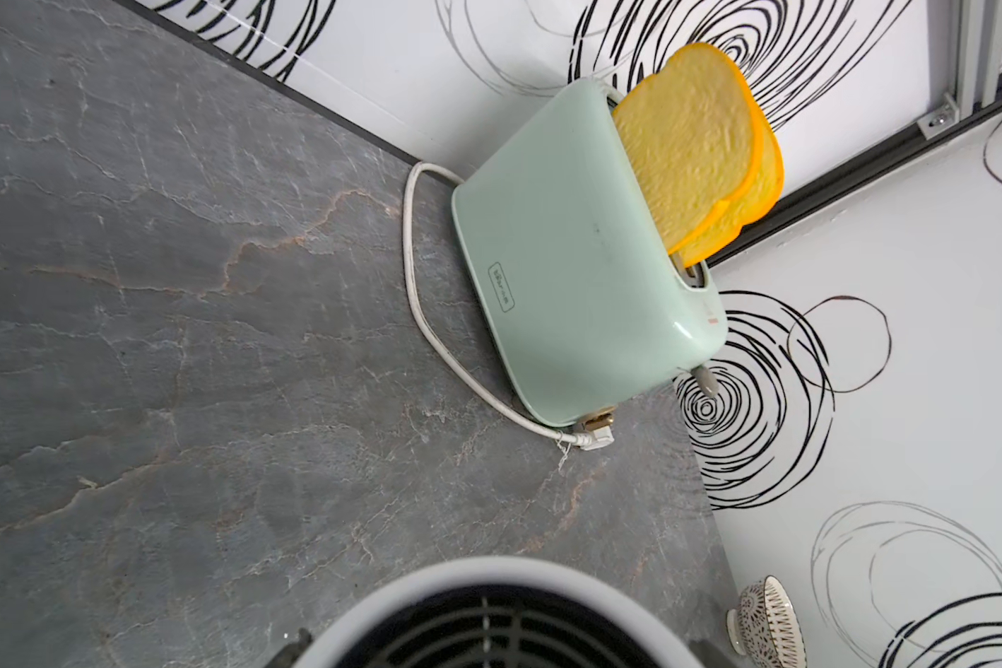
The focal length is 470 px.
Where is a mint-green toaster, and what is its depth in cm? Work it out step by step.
Position in the image: (604, 323)
Edge pixels: (519, 131), (641, 392)
Size in pixels = √((641 - 519)² + (392 - 131)²) = 288 px
Real size ≈ 21.7 cm
Distance from the camera = focal length · real size / size in pixels = 470 · 21.7 / 288 = 35.4 cm
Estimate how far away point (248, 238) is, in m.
0.29
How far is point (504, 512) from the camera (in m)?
0.37
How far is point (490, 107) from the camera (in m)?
0.45
